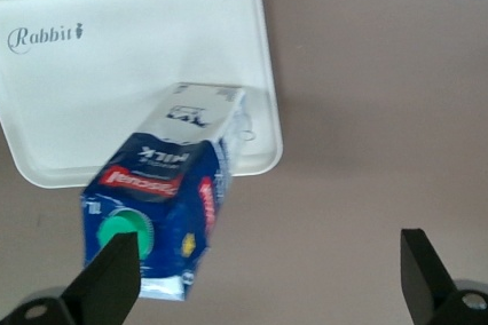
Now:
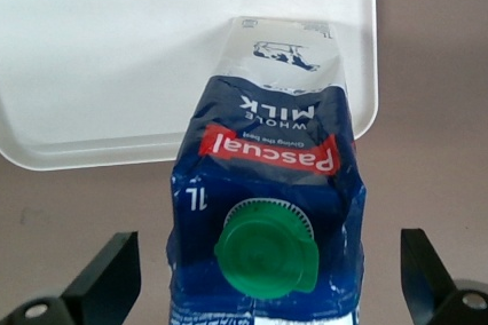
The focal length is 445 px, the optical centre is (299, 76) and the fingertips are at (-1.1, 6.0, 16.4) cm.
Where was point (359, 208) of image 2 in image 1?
[180, 216]
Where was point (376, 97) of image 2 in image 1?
[280, 140]
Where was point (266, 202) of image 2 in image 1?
[128, 211]
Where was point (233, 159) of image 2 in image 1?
[118, 186]
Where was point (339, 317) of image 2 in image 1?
[169, 277]
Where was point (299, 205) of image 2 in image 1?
[146, 213]
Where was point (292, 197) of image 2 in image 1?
[143, 208]
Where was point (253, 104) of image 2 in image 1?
[150, 152]
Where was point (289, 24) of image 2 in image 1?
[208, 89]
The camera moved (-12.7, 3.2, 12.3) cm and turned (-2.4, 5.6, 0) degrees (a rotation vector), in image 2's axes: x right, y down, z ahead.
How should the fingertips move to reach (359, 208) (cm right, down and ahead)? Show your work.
Same point in image 1: (180, 216)
Lens distortion: small
With the camera's turn undone = (180, 216) rotated by (2.4, -5.6, 0) degrees = (134, 200)
Parallax in x = 134 - 359 = -225 px
Pixels from centre = 134 - 299 = -165 px
Depth = (focal length · move right - pixels from centre · move ahead) / parallax = (445 · (-12.7) - (-165) · 12.3) / (-225) = (-5651.5 - (-2029.5)) / (-225) = -3622 / (-225) = 16.1 cm
Right of the camera = (x - centre x) · depth / focal length = (359 - 299) · 16.1 / 445 = 2.2 cm
Down from the camera = (y - centre y) · depth / focal length = (208 - 76) · 16.1 / 445 = 4.8 cm
Offset = (right, down, depth) - fingertips = (2.2, 4.8, 16.1) - (-1.1, 6.0, 16.4) = (3.3, -1.2, -0.3) cm
Would closing now pinch that exact spot? maybe
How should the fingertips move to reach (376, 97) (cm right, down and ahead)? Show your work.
Same point in image 1: (280, 140)
Lens distortion: small
With the camera's turn undone = (280, 140) rotated by (2.4, -5.6, 0) degrees = (236, 122)
Parallax in x = 236 - 376 = -140 px
Pixels from centre = 236 - 299 = -63 px
Depth = (focal length · move right - pixels from centre · move ahead) / parallax = (445 · (-12.7) - (-63) · 12.3) / (-140) = (-5651.5 - (-774.9)) / (-140) = -4876.6 / (-140) = 34.8 cm
Right of the camera = (x - centre x) · depth / focal length = (376 - 299) · 34.8 / 445 = 6.0 cm
Down from the camera = (y - centre y) · depth / focal length = (97 - 76) · 34.8 / 445 = 1.6 cm
Offset = (right, down, depth) - fingertips = (6.0, 1.6, 34.8) - (-1.1, 6.0, 16.4) = (7.1, -4.4, 18.4) cm
Would closing now pinch that exact spot? no
